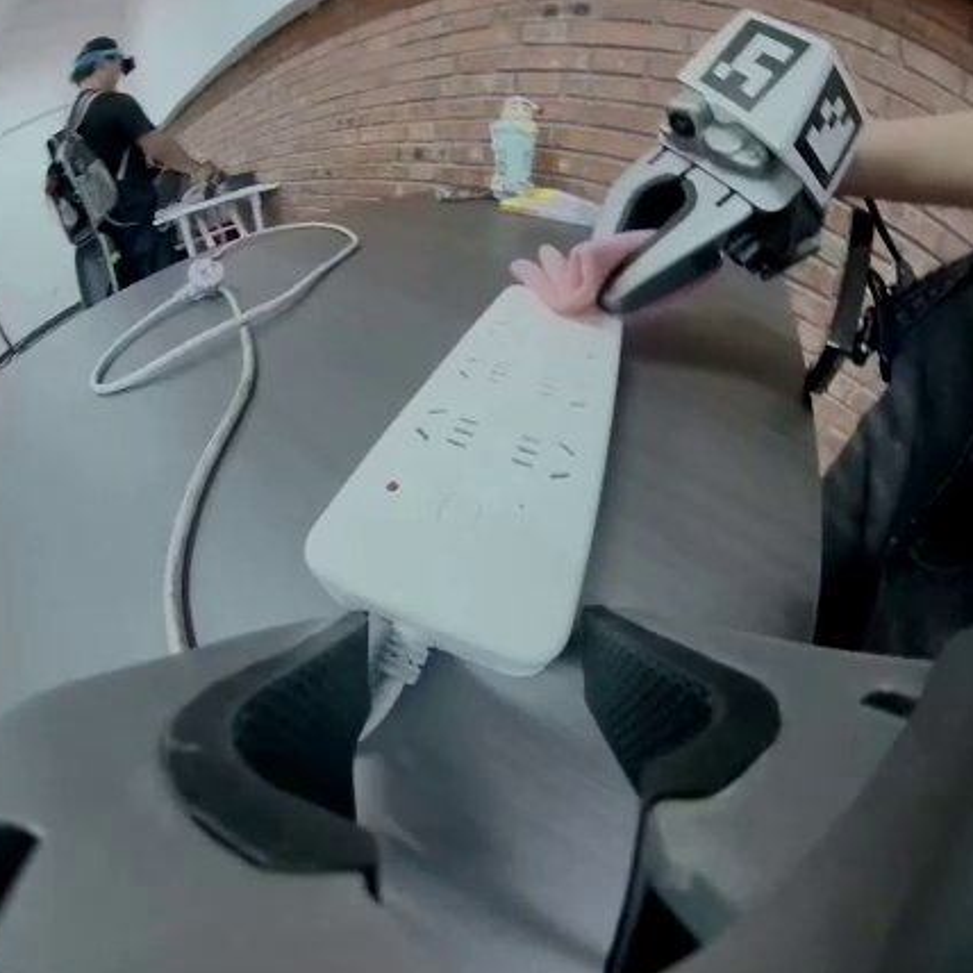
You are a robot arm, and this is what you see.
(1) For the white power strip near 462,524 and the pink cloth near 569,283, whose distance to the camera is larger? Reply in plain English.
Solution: Seen from the camera, of the white power strip near 462,524 and the pink cloth near 569,283 the further one is the pink cloth.
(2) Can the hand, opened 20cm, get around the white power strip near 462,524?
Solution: yes
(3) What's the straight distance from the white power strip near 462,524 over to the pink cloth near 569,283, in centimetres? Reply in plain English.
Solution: The straight-line distance between the white power strip near 462,524 and the pink cloth near 569,283 is 16.3cm.
